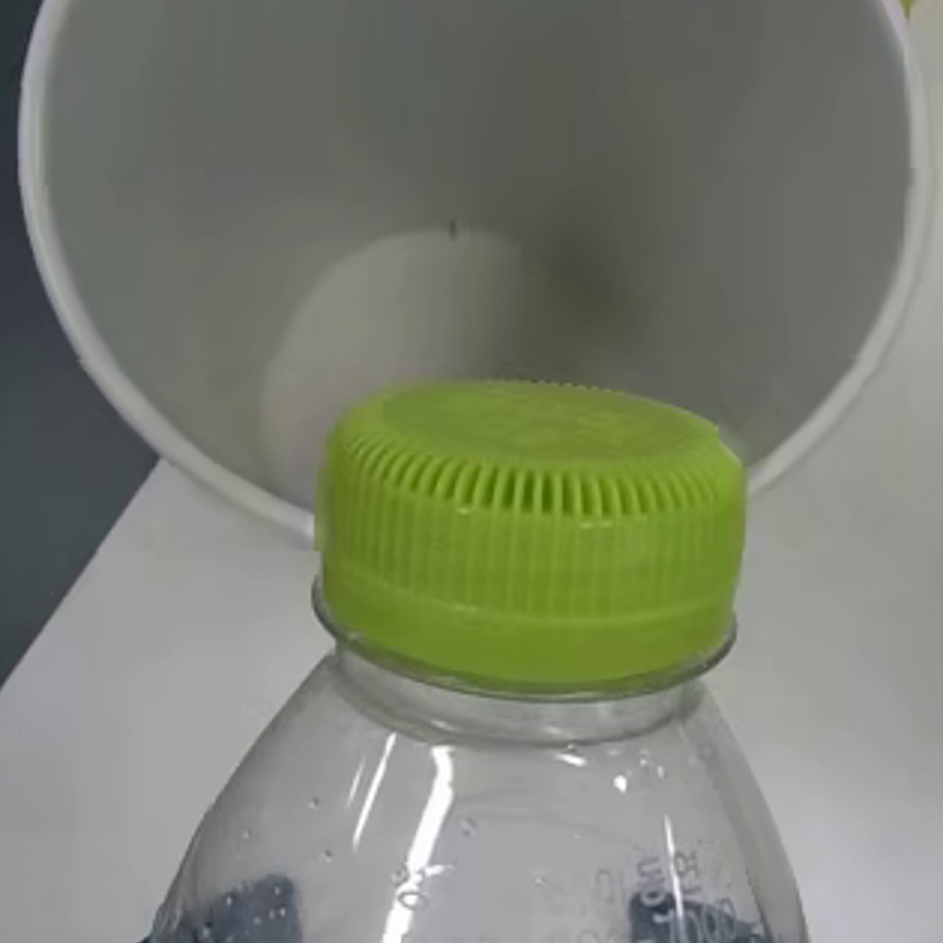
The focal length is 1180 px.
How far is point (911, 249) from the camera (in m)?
0.265
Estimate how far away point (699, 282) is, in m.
0.420
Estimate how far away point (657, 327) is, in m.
0.471
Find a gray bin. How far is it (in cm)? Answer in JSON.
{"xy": [483, 100], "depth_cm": 41.9}
